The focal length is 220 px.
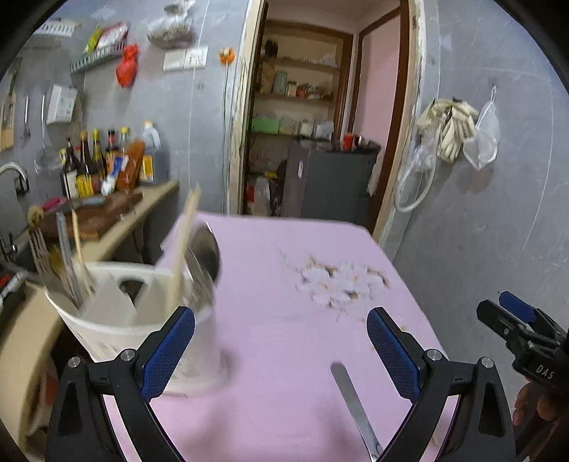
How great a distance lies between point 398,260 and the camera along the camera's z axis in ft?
3.385

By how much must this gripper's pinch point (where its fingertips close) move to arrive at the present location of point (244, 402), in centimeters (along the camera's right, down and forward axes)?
(-3.9, 13.3, 6.1)

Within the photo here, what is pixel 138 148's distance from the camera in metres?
0.600

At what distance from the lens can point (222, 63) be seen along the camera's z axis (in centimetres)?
55.9

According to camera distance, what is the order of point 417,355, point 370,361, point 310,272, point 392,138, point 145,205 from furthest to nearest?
1. point 392,138
2. point 145,205
3. point 310,272
4. point 370,361
5. point 417,355

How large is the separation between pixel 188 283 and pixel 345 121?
206.3 centimetres

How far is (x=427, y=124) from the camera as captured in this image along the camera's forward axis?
2.043 feet

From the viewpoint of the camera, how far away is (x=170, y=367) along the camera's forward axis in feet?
0.249

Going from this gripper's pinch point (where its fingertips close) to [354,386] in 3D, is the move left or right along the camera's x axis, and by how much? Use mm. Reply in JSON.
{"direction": "right", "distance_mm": 88}

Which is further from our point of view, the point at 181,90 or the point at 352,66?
the point at 352,66

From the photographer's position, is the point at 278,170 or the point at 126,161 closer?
the point at 126,161

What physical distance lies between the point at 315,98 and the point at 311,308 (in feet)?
6.768

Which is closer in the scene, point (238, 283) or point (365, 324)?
point (365, 324)

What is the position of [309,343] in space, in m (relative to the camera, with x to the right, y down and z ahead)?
(0.038, 0.127, 0.270)

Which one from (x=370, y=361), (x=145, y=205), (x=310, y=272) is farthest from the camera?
(x=145, y=205)

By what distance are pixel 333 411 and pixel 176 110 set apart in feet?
3.082

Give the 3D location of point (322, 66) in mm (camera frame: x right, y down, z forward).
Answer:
(386, -1700, 1507)

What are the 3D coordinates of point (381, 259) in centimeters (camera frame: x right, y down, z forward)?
(22.8, 2.6, 46.4)

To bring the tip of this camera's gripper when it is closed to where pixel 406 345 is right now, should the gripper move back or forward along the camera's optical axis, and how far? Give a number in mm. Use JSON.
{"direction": "back", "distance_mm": 58}

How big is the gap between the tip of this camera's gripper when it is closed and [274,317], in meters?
0.187

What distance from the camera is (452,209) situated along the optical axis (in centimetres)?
65.6

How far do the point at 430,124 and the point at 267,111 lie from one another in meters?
1.601

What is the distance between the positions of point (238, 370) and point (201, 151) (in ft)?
2.523

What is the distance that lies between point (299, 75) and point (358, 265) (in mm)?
2062

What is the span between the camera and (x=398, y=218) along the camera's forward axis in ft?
3.110

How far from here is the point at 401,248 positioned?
1.006m

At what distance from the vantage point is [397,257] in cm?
103.9
